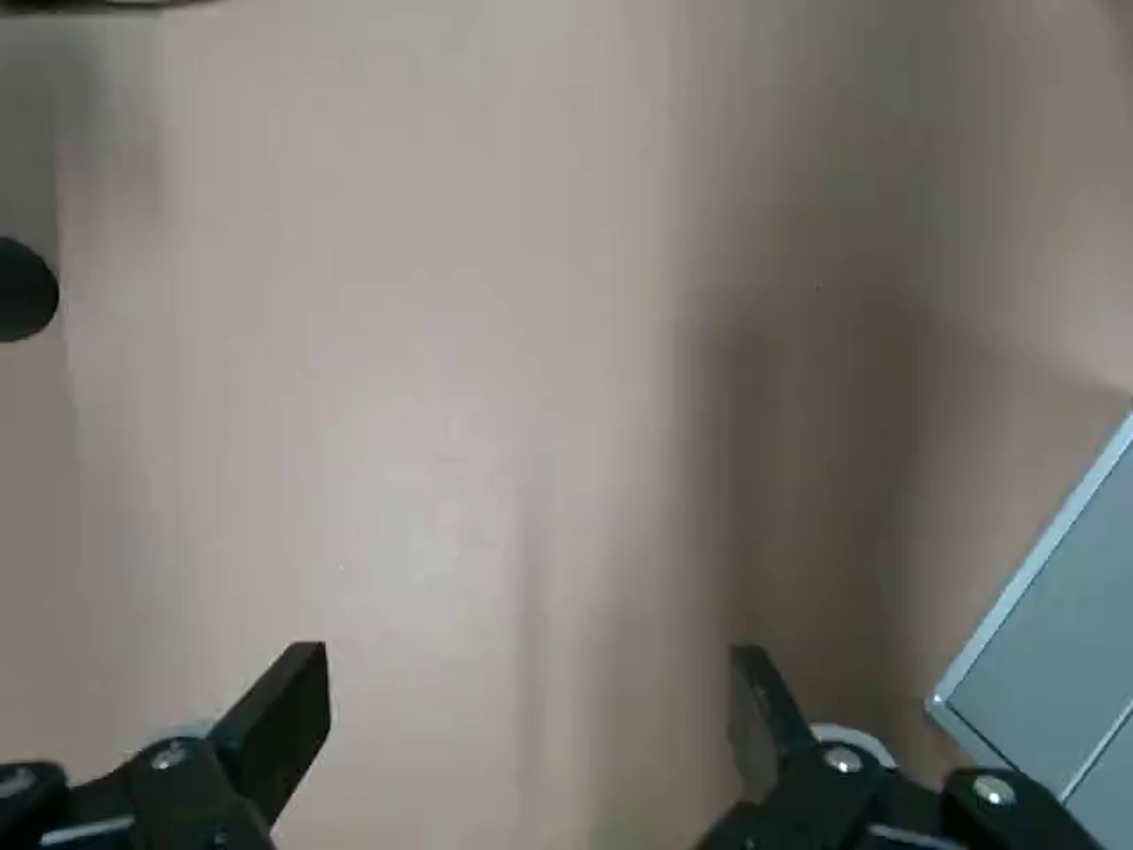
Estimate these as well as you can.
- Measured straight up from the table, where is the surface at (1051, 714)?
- 11.7 centimetres
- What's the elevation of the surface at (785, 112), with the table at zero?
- 0.0 centimetres
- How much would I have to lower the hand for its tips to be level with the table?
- 47.5 centimetres
